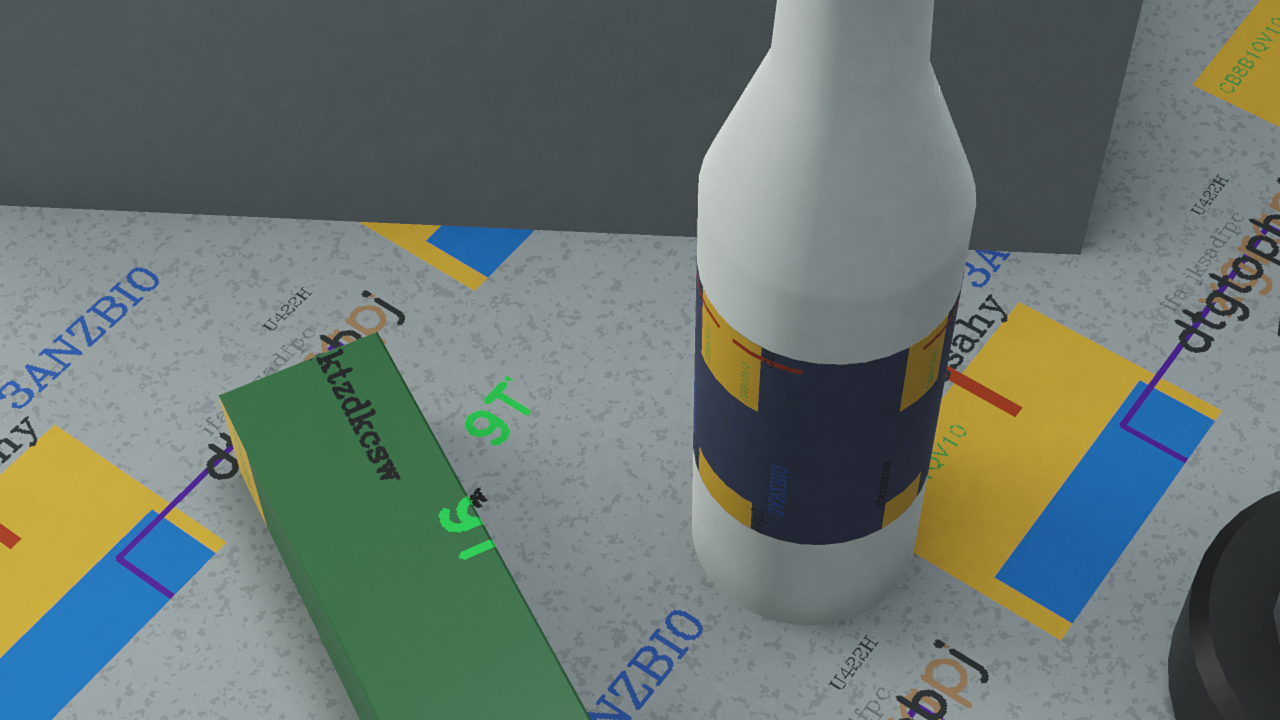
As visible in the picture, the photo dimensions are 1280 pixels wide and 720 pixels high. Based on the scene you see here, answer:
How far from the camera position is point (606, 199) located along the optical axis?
24.67 inches

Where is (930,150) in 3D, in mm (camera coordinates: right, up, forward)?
(59, 43, 439)

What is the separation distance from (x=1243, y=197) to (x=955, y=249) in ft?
0.73

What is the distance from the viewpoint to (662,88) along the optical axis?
587 mm

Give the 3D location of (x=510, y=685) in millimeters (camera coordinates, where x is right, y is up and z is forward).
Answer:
(-30, -77, 509)

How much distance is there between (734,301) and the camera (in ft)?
1.53

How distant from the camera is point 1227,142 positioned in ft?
2.16

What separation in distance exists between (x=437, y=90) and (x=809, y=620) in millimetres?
176

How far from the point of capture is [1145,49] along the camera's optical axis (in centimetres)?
68.1

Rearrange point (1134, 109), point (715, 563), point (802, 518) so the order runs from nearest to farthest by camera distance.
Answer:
point (802, 518) → point (715, 563) → point (1134, 109)

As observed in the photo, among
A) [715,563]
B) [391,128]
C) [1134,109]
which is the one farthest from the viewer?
[1134,109]

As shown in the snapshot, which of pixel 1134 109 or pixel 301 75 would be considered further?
pixel 1134 109

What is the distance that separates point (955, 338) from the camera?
24.21 inches

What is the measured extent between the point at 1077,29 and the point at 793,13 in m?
0.17

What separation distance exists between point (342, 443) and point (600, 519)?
7.5cm

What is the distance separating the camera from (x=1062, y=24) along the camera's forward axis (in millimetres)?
558

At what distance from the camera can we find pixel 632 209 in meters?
0.63

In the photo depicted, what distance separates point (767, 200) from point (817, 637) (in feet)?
0.52

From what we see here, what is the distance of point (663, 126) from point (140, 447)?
16.9cm

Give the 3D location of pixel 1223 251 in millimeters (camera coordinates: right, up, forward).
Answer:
(171, 32, 633)

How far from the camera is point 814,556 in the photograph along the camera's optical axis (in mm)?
533
